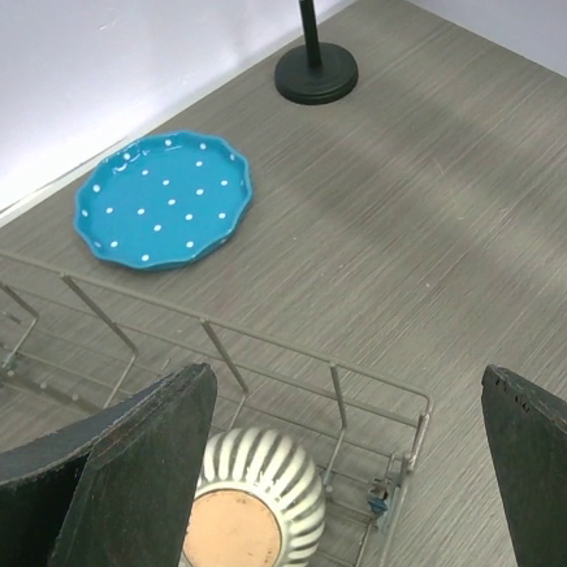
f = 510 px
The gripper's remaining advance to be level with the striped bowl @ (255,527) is 10mm.
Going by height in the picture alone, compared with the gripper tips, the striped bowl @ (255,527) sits lower.
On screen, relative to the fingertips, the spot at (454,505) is lower.
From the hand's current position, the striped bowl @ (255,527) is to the left.
